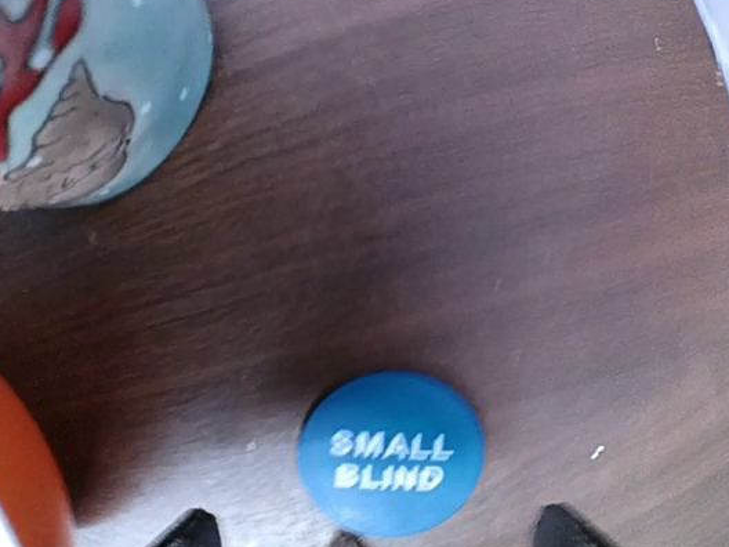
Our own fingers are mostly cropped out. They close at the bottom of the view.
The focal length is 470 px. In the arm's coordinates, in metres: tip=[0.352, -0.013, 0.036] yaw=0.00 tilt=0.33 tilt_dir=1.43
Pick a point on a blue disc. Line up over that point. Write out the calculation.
Blue disc: pixel (390, 455)
Spot straight below the gripper: (373, 491)
Gap right in the picture: about 0.005 m
Gap up in the picture: about 0.010 m
Picture right, in the arm's axes = (cos(yaw), sin(yaw)) = (cos(0.00), sin(0.00)) = (1.000, 0.000)
Picture up, in the arm's axes = (-sin(yaw), cos(yaw)) = (0.000, 1.000)
Move = gap right * picture right + gap up * picture up = 0.005 * (1.000, 0.000) + 0.010 * (0.000, 1.000) = (0.005, 0.010) m
New position = tip + move = (0.352, -0.013) + (0.005, 0.010) = (0.357, -0.003) m
Length of the move = sqrt(0.005^2 + 0.010^2) = 0.011 m
Already lined up (within 0.02 m)? 0.011 < 0.02, so yes
